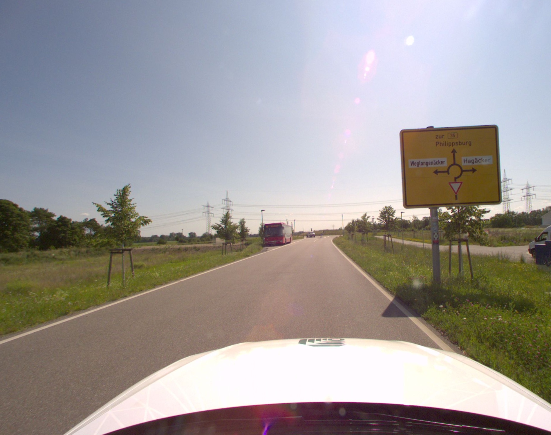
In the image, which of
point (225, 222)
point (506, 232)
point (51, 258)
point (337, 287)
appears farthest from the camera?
point (51, 258)

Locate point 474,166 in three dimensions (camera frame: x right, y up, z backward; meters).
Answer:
(6.13, 1.57, -7.90)

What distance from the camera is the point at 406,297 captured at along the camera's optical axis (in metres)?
5.72

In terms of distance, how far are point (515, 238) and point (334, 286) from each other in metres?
40.9

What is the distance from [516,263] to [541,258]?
2382 millimetres

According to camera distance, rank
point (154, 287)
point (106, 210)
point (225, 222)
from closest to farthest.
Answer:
1. point (154, 287)
2. point (106, 210)
3. point (225, 222)

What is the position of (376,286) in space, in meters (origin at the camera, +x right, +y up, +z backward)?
(2.82, -1.89, -7.39)

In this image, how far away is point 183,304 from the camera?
21.1 ft

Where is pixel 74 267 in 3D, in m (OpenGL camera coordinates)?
(-23.23, -5.99, -37.03)

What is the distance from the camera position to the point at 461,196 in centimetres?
791

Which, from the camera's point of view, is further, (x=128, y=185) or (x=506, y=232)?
(x=506, y=232)

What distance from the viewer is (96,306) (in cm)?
689

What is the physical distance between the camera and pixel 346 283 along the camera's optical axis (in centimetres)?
803

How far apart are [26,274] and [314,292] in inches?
1538

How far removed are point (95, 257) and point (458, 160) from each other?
2893 inches

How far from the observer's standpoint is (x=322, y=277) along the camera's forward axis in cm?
947

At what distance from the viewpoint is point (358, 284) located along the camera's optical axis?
7858 mm

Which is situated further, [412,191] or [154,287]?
[154,287]

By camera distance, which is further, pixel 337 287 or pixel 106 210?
pixel 106 210

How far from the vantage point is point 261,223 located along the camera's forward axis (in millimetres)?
52493

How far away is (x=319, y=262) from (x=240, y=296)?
818cm

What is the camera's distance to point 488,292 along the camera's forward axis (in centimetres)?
581

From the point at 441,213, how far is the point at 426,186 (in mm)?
2770
